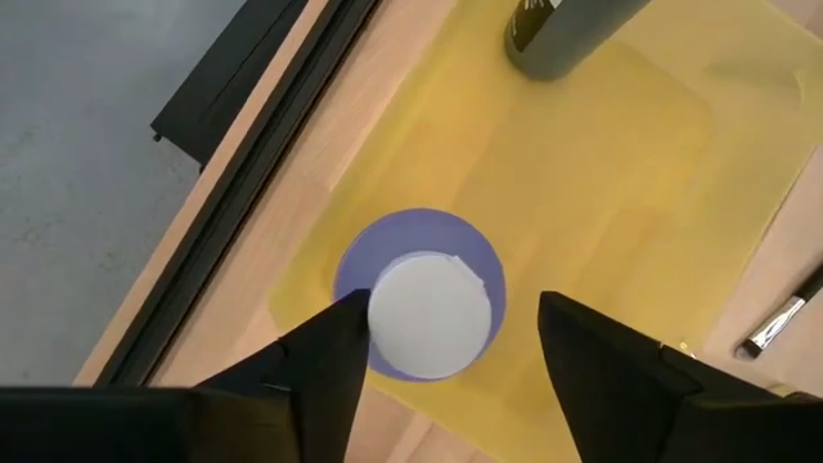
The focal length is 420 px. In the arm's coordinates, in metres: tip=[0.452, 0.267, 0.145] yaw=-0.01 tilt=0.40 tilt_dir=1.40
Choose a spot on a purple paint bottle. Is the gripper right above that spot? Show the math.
Purple paint bottle: at (418, 296)
Where the gripper would land: (453, 308)
Error right in the image ~ -0.011 m
Error up in the image ~ 0.006 m
Image right, in the arm's axes = (cos(yaw), sin(yaw)) = (cos(-0.01), sin(-0.01)) = (1.000, -0.010)
Image up, in the arm's axes = (-sin(yaw), cos(yaw)) = (0.010, 1.000)
Move = error right * image right + error up * image up = -0.011 * (1.000, -0.010) + 0.006 * (0.010, 1.000) = (-0.011, 0.006) m
Goal = tip + move = (0.452, 0.267) + (-0.011, 0.006) = (0.441, 0.273) m
Length of the move = sqrt((-0.011)**2 + 0.006**2) = 0.013 m
Lined up (within 0.02 m)? 0.013 < 0.02, so yes
